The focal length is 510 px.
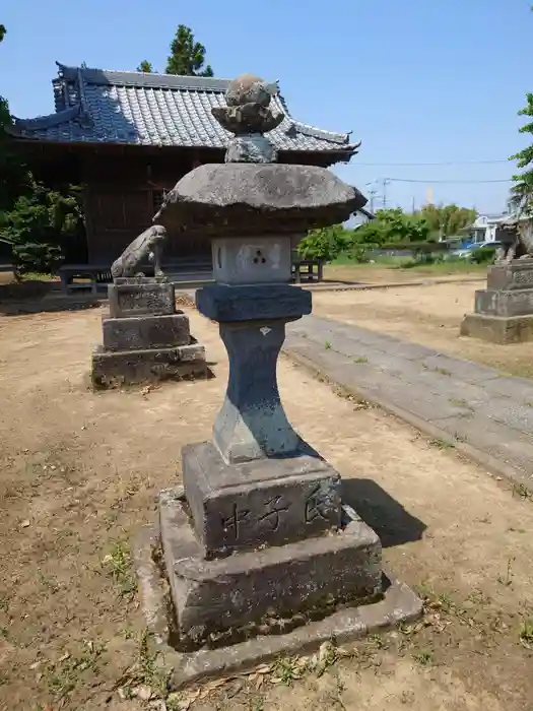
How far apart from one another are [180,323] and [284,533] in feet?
15.2

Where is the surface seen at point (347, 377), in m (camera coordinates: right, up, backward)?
(1.06, -0.28, -6.58)

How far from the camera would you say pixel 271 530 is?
2.53 metres

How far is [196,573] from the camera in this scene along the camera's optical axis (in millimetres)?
2338

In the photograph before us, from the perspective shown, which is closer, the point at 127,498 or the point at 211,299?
the point at 211,299

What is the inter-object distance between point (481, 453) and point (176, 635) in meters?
2.89

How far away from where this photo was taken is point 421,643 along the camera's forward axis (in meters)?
2.33

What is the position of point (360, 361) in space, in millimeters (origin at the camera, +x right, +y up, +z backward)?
(1368, -81, -7336)

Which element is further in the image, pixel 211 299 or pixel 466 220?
pixel 466 220

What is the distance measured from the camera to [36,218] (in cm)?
1655

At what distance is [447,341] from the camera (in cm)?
877

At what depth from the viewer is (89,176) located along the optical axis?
50.4ft

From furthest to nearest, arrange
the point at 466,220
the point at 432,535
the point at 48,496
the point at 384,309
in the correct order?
the point at 466,220, the point at 384,309, the point at 48,496, the point at 432,535

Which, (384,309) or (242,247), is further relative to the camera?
(384,309)

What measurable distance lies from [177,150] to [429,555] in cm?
1503

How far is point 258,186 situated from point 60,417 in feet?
13.6

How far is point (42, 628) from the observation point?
97.3 inches

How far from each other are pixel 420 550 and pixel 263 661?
124 centimetres

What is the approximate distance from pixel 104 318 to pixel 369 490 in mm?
4700

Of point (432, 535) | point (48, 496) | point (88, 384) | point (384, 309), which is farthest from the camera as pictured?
point (384, 309)

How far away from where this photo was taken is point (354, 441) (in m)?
4.61

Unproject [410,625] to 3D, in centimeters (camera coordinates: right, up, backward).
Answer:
(70, -130, -244)

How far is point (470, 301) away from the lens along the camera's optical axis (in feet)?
45.3
